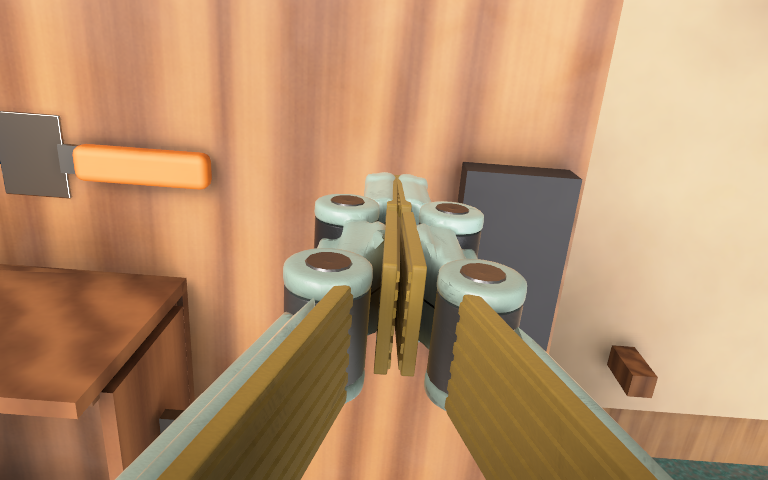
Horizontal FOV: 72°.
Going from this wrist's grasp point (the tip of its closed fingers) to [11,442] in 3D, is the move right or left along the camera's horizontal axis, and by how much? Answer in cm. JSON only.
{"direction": "left", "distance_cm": 25.5}

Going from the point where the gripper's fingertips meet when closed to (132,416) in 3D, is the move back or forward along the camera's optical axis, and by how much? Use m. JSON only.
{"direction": "forward", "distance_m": 0.057}

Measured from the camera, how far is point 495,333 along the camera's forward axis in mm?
103

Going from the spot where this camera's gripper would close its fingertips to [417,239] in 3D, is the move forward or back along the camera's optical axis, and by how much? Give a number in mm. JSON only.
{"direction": "back", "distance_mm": 54}

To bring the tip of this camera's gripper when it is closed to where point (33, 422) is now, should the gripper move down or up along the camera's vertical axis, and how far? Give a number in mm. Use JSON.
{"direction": "down", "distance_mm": 125}

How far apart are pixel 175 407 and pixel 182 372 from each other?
0.066ft

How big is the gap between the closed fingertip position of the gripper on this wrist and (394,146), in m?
0.105

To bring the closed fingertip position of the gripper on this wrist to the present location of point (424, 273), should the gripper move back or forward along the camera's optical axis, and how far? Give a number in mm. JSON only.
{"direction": "back", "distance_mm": 71}

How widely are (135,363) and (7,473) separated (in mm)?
204

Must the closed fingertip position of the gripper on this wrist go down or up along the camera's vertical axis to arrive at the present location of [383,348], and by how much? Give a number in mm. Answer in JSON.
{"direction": "down", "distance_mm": 32}

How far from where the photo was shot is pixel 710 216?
1.050m

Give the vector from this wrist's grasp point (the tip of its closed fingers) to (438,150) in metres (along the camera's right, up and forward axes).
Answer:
(0.026, 0.046, 0.094)

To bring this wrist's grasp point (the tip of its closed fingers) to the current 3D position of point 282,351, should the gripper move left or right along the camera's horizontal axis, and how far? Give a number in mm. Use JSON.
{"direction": "left", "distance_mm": 21}

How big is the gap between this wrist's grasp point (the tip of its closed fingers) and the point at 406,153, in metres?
0.105

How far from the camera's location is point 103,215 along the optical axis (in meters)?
0.313

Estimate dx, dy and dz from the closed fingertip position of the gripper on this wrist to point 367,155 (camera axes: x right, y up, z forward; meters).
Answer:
(-0.013, 0.043, 0.096)

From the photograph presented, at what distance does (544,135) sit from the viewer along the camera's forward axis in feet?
0.950

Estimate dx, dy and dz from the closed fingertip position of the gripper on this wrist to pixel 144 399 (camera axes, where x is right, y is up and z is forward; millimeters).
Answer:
(-126, -85, 70)

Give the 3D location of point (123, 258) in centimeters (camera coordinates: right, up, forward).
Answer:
(-15.9, -1.1, 32.3)

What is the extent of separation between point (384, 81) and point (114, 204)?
0.567ft
